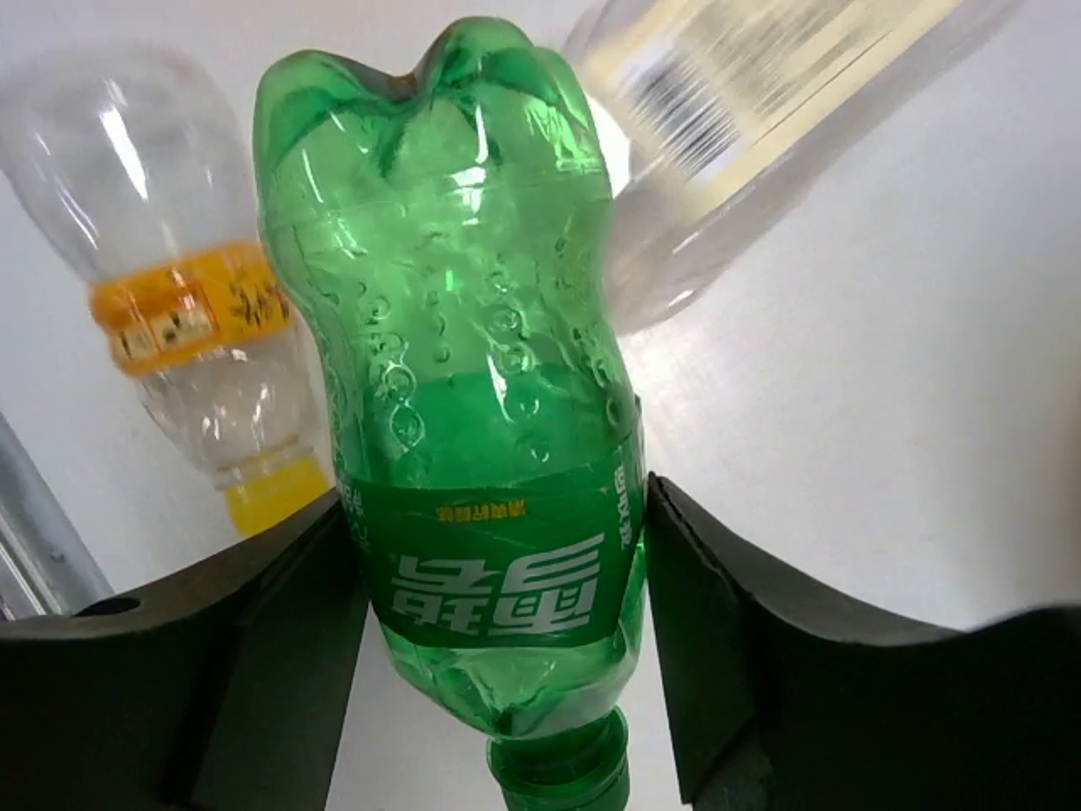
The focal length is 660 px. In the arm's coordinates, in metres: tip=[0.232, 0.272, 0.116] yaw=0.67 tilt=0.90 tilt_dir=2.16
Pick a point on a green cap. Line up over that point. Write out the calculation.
Green cap: at (576, 769)
Going straight down, the gripper lands at: (513, 489)
Error right in the picture: about 0.011 m
Error up in the picture: about -0.051 m
Picture right, in the arm's axes = (cos(yaw), sin(yaw)) = (cos(0.67), sin(0.67)) = (0.784, 0.621)
Picture up, in the arm's axes = (-sin(yaw), cos(yaw)) = (-0.621, 0.784)
Move = error right * picture right + error up * picture up = 0.011 * (0.784, 0.621) + (-0.051) * (-0.621, 0.784) = (0.040, -0.033) m
Goal = tip + move = (0.232, 0.272) + (0.040, -0.033) = (0.272, 0.239) m
Distance to move = sqrt(0.040^2 + (-0.033)^2) = 0.052 m
Lined up before moving (within 0.02 m)? 0.052 >= 0.02, so no
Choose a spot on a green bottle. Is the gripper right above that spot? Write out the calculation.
Green bottle: at (436, 198)
Going straight down, the gripper lands at: (513, 489)
Error right in the picture: about -0.015 m
Error up in the picture: about 0.047 m
Picture right, in the arm's axes = (cos(yaw), sin(yaw)) = (cos(0.67), sin(0.67)) = (0.784, 0.621)
Picture up, in the arm's axes = (-sin(yaw), cos(yaw)) = (-0.621, 0.784)
Move = error right * picture right + error up * picture up = -0.015 * (0.784, 0.621) + 0.047 * (-0.621, 0.784) = (-0.041, 0.028) m
Goal = tip + move = (0.232, 0.272) + (-0.041, 0.028) = (0.191, 0.300) m
Distance to move = sqrt((-0.041)^2 + 0.028^2) = 0.050 m
Lined up (within 0.02 m)? 0.050 >= 0.02, so no
